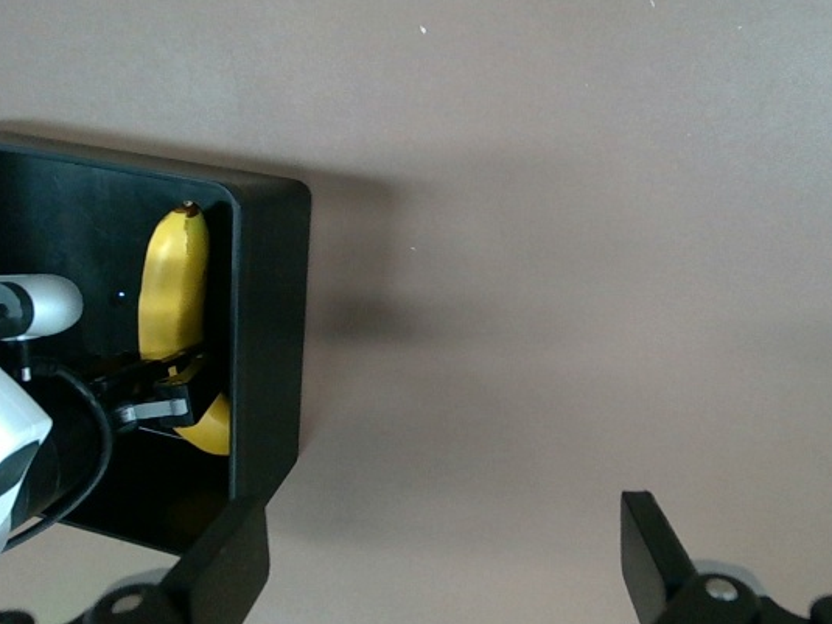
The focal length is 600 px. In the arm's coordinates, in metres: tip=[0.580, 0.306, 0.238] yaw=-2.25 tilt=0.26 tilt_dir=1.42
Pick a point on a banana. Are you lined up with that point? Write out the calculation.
Banana: pixel (174, 274)
Going straight down, the gripper lands at: (546, 289)
Error right in the image ≈ -0.230 m
Error up in the image ≈ 0.013 m
Image right, in the arm's axes = (cos(yaw), sin(yaw)) = (cos(-2.25), sin(-2.25)) = (-0.628, -0.778)
Image up, in the arm's axes = (-sin(yaw), cos(yaw)) = (0.778, -0.628)
Move = error right · image right + error up · image up = -0.230 · (-0.628, -0.778) + 0.013 · (0.778, -0.628) = (0.155, 0.171) m
Goal = tip + move = (0.580, 0.306) + (0.155, 0.171) = (0.735, 0.477) m
Distance to move = √(0.155² + 0.171²) = 0.231 m
Lined up (within 0.02 m)? 0.231 ≥ 0.02, so no
